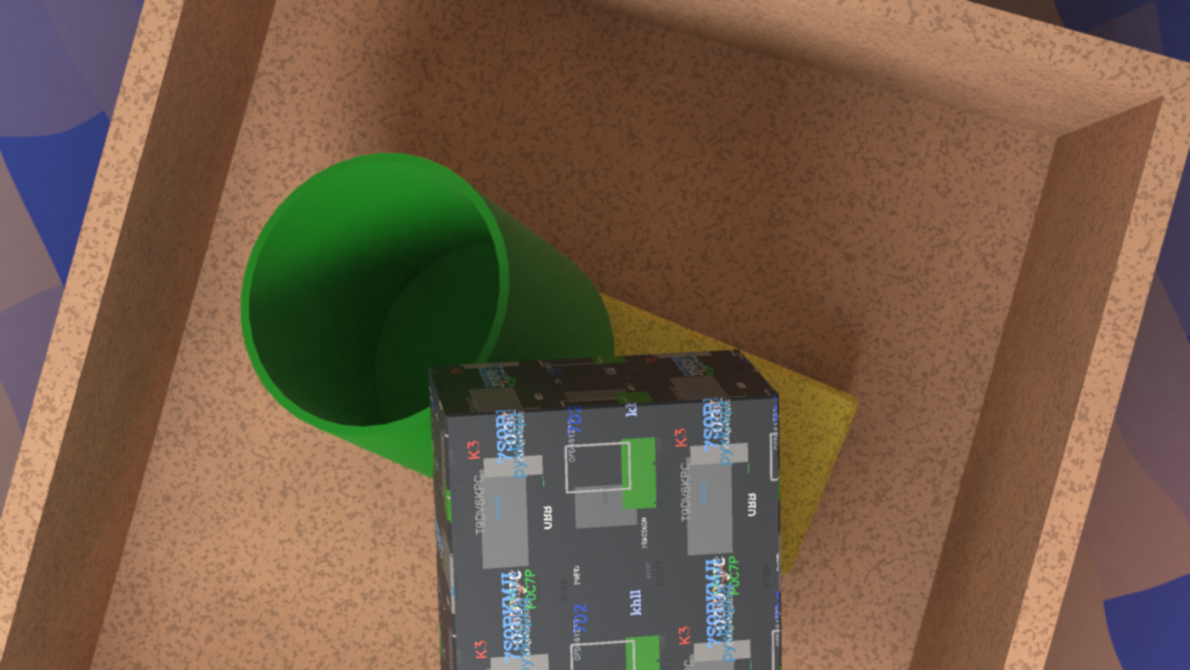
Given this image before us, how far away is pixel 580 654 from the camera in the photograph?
2.349ft

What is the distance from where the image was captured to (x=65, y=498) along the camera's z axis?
76.0 centimetres

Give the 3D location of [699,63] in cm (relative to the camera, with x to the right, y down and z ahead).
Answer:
(3.7, -9.6, 89.7)

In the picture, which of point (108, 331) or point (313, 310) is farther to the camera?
point (313, 310)

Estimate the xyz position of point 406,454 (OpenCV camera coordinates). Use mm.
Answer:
(-59, 37, 794)

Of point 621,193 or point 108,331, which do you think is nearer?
point 108,331

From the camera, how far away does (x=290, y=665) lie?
2.946 feet

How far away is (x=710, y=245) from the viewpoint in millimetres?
898

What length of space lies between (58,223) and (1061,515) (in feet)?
1.235

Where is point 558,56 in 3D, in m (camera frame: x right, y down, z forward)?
(-0.013, -0.098, 0.897)

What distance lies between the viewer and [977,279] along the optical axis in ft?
2.946

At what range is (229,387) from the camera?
2.944 ft

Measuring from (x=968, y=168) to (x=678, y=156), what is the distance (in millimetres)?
102

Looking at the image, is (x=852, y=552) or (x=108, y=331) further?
(x=852, y=552)

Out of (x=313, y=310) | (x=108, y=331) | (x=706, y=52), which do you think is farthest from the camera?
(x=706, y=52)

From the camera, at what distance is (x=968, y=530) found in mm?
855

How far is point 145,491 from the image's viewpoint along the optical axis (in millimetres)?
898

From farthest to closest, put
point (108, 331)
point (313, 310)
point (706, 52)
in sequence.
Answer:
point (706, 52), point (313, 310), point (108, 331)

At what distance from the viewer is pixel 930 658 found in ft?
2.821

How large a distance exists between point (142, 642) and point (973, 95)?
346 millimetres

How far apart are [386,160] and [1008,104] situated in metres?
0.212

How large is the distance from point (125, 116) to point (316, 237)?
101mm

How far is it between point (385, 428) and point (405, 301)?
12.4 cm
